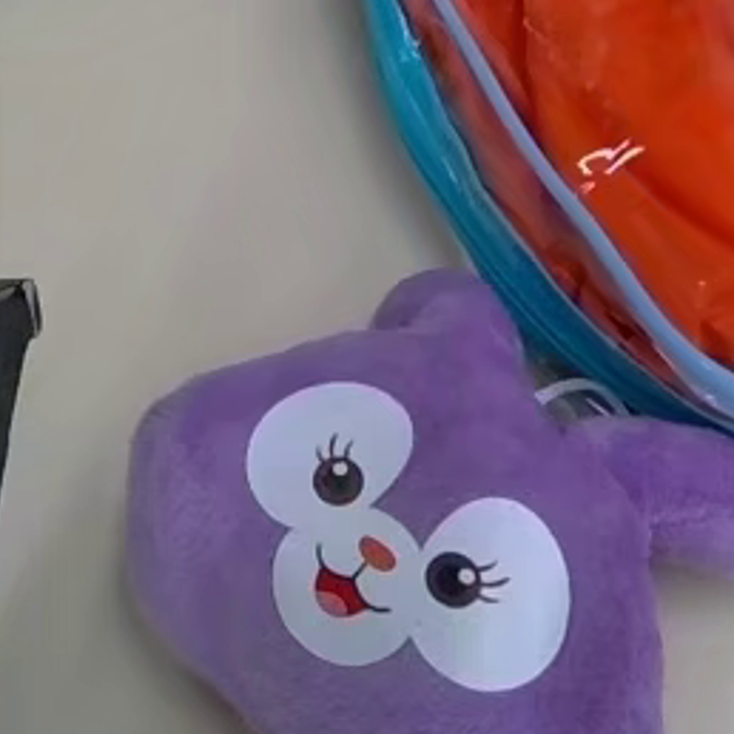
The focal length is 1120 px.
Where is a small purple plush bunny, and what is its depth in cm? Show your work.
Location: (394, 559)
Opposite edges: (165, 402), (661, 708)
Apparent span = √((661 - 165)² + (708 - 402)²) = 583 px
Actual span ≈ 9.2 cm
Depth = focal length × actual span / apparent span = 1120 × 9.2 / 583 = 17.7 cm
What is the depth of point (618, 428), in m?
0.189
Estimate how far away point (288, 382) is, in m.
0.189
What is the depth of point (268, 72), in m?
0.289
